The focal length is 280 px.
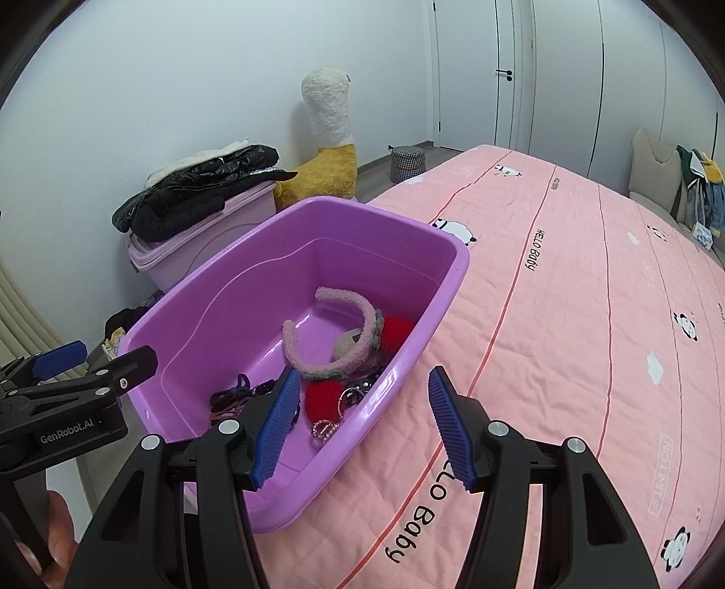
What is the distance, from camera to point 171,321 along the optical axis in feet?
0.857

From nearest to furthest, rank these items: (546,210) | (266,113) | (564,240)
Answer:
(564,240), (546,210), (266,113)

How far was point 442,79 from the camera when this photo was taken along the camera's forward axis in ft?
6.707

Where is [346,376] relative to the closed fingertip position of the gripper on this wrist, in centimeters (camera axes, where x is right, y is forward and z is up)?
(-2.5, 23.3, -5.3)

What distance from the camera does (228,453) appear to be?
0.233 ft

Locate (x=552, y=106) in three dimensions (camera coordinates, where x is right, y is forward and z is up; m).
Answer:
(1.349, 1.244, 1.459)

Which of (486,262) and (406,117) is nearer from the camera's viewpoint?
(486,262)

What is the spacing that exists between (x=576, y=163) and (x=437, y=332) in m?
2.075

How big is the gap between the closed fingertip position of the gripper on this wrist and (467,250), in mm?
226

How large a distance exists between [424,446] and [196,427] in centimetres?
28.8

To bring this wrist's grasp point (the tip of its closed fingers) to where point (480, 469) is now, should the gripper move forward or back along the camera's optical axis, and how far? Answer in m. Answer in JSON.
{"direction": "back", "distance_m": 0.061}

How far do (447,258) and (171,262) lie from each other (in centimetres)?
96.8

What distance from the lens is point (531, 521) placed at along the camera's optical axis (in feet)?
0.748

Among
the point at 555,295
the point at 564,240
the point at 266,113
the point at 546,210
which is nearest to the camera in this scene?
the point at 555,295

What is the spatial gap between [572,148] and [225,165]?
2.220 metres

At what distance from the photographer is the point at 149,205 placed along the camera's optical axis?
28.30 inches

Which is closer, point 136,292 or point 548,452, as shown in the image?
point 548,452

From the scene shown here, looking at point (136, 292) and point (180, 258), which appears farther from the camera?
point (136, 292)

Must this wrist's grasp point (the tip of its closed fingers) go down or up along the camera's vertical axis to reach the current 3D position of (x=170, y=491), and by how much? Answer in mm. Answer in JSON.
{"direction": "down", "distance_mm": 20}

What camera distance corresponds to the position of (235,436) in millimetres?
76

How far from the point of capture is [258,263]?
13.82 inches

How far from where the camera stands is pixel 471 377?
1.262 ft

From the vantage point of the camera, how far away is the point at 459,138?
2450 mm

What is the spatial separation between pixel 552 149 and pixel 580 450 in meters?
2.318

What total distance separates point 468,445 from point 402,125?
9.453ft

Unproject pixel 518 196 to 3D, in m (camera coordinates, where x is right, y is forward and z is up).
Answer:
(0.502, 0.757, 0.370)

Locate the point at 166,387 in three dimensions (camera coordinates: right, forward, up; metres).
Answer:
(-0.233, 0.258, -0.092)
